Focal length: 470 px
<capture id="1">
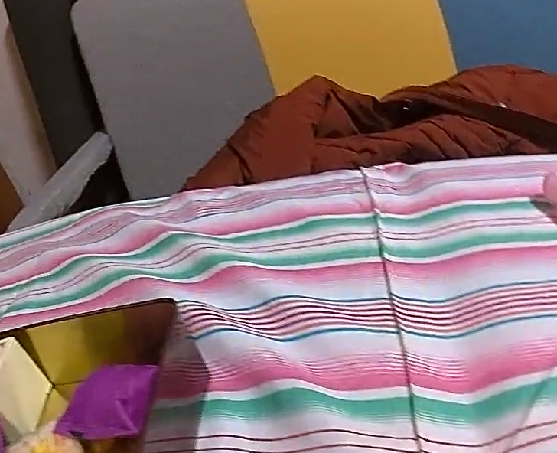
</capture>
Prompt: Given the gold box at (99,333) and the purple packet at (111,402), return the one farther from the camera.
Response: The gold box

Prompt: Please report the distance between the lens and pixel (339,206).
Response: Around 15.3 inches

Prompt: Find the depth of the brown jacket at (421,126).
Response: Around 21.0 inches

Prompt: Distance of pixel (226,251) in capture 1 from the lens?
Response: Around 14.0 inches

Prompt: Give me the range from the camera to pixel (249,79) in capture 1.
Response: Around 36.6 inches

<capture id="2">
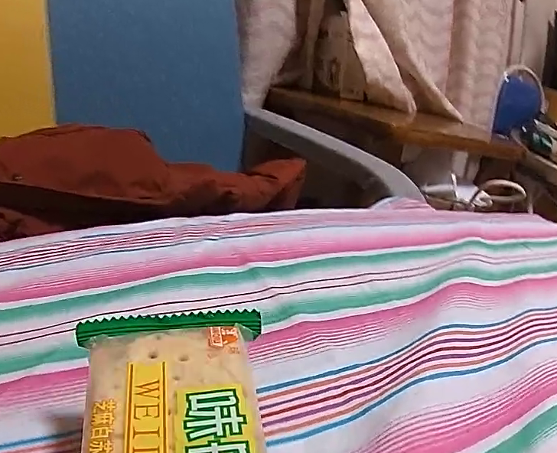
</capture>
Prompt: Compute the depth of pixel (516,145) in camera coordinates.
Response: Around 48.2 inches

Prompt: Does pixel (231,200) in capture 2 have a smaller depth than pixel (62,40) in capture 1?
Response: Yes

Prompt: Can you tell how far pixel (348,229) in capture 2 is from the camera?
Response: Around 15.4 inches

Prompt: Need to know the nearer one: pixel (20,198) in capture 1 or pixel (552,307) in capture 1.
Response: Pixel (552,307) in capture 1

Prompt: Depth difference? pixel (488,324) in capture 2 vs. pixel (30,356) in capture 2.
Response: Around 4.0 inches

